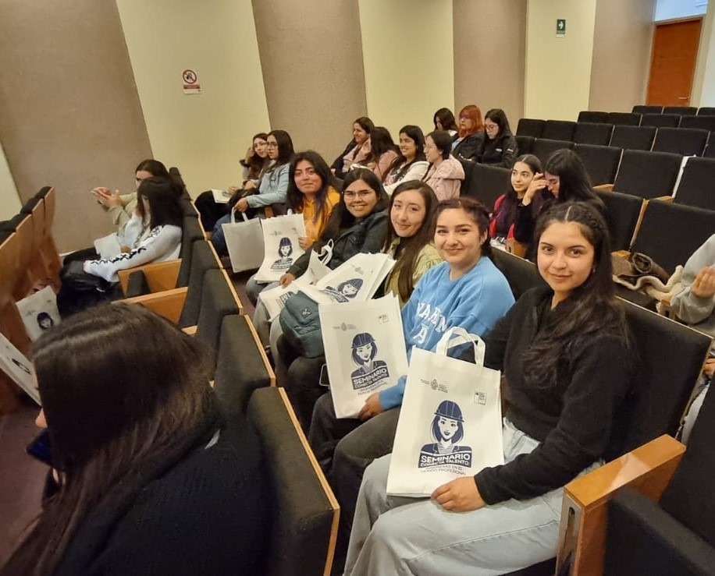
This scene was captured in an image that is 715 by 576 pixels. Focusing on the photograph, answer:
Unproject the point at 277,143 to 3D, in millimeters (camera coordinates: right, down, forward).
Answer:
(-621, -1121, 3676)

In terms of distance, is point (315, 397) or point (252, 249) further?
point (252, 249)

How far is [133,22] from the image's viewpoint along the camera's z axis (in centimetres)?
438

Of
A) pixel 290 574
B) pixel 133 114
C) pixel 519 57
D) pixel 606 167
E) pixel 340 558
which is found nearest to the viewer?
pixel 290 574

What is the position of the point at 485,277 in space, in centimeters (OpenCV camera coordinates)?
(40, -3, 150)

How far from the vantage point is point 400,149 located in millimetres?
4156

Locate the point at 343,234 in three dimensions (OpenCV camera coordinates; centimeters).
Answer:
(-7, -26, 236)

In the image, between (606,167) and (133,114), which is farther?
(133,114)

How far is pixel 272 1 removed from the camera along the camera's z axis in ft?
16.8

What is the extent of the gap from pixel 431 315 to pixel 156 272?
63.5 inches

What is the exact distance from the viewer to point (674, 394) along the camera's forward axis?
1061 millimetres

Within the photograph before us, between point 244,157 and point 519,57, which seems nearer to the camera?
point 244,157

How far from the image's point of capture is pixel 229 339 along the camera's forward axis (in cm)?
132

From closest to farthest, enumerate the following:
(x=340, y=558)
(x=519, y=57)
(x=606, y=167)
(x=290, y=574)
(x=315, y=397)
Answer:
(x=290, y=574), (x=340, y=558), (x=315, y=397), (x=606, y=167), (x=519, y=57)

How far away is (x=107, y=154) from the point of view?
4.79 meters

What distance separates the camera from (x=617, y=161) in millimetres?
3580

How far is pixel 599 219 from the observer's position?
3.84 feet

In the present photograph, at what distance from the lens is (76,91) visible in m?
4.54

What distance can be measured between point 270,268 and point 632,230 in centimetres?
191

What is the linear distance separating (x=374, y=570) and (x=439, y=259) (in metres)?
1.10

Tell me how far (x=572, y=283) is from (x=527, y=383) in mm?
276

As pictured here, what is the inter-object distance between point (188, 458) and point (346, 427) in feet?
2.94

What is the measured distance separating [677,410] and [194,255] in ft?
6.12
